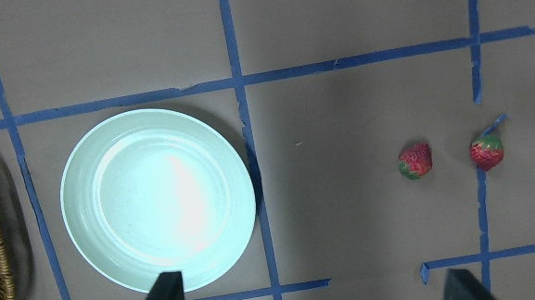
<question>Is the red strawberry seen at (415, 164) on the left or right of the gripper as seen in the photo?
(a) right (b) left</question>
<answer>(a)</answer>
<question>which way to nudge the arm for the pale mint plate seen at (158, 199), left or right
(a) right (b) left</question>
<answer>(b)</answer>
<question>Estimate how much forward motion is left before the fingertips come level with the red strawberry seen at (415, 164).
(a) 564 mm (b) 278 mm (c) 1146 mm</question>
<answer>(b)</answer>
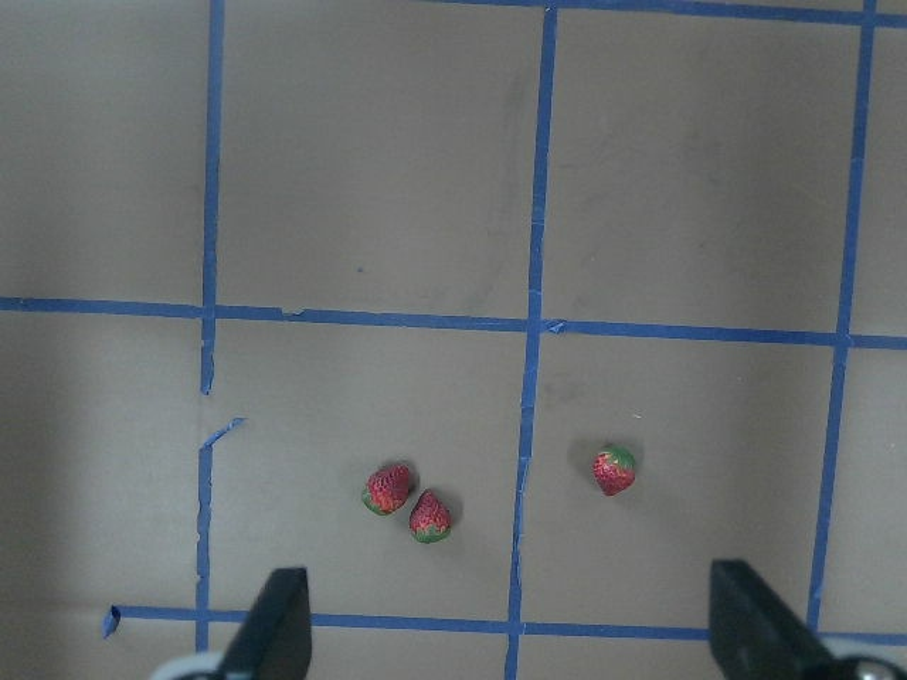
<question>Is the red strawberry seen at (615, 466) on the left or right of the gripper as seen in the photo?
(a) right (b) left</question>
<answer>(a)</answer>
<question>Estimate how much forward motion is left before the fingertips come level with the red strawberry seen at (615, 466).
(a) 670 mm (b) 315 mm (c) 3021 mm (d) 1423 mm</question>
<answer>(b)</answer>
